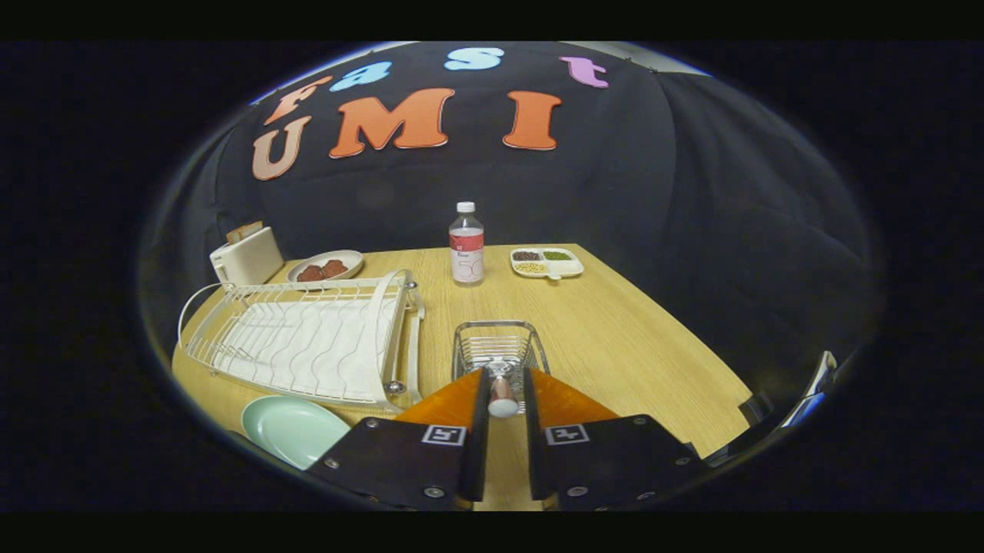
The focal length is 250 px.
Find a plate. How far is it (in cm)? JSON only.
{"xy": [316, 431], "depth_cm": 16.0}
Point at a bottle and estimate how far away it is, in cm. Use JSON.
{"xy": [466, 233], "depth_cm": 41.0}
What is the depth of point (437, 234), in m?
0.707
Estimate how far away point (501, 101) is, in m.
0.507
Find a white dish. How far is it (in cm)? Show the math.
Position in the image: (565, 267)
Edges: (510, 263), (581, 263)
Size in the image = 581 - 510 = 71 px
Actual size ≈ 15.8 cm
Depth = focal length · actual size / size in the image = 250 · 15.8 / 71 = 55.6 cm
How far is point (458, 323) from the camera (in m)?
0.371
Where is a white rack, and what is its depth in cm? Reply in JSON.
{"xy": [298, 336], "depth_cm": 30.1}
